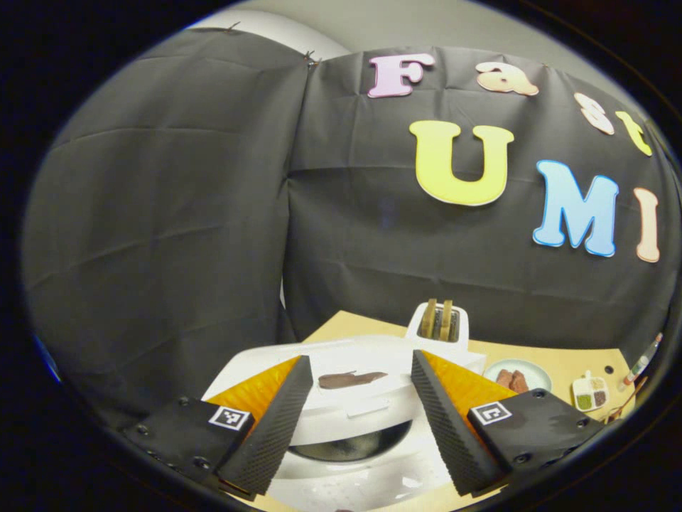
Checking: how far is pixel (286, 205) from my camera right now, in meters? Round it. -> 1.00 meters, roughly.
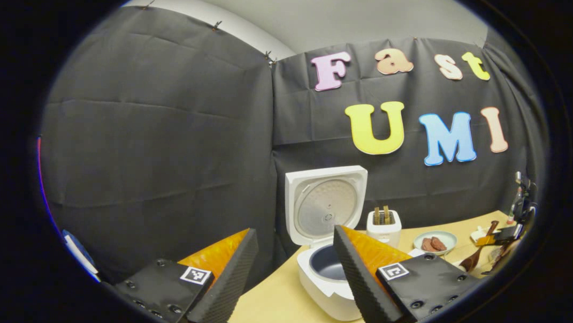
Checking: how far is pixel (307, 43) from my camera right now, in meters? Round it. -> 2.50 meters, roughly.
